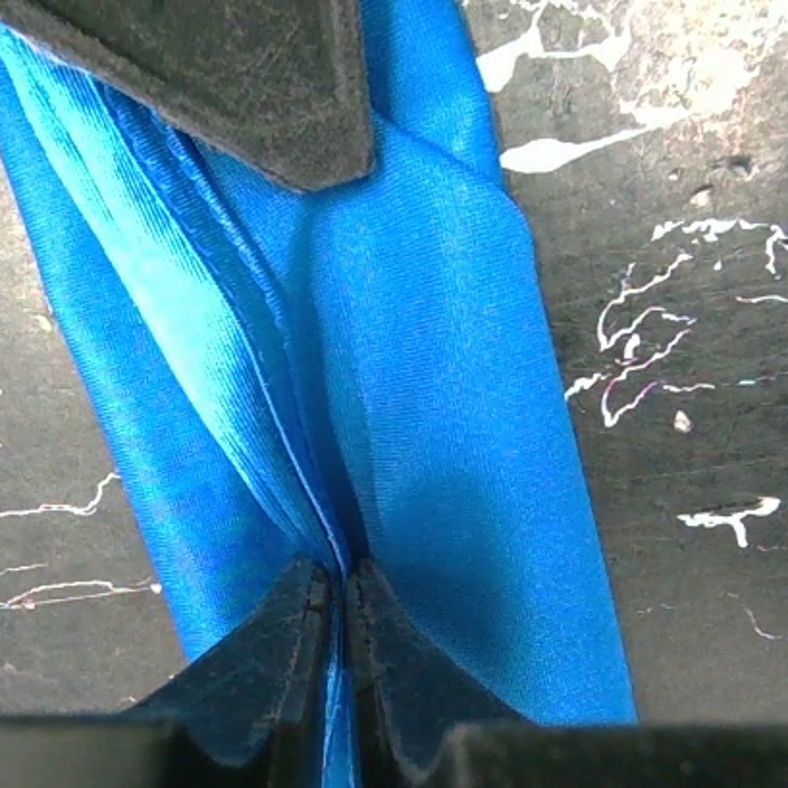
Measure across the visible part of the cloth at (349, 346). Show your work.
True size ≈ 7.4 cm
Edge pixels: (103, 422), (536, 289)
Apparent size = √((536 − 103)² + (422 − 289)²) = 453 px
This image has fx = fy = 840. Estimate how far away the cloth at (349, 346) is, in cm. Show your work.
Depth = focal length × true size / apparent size = 840 × 7.4 / 453 = 13.7 cm
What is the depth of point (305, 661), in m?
0.095
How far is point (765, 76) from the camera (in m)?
0.120
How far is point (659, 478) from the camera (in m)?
0.142
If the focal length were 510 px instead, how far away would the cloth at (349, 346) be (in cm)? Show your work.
Depth = focal length × true size / apparent size = 510 × 7.4 / 453 = 8.3 cm
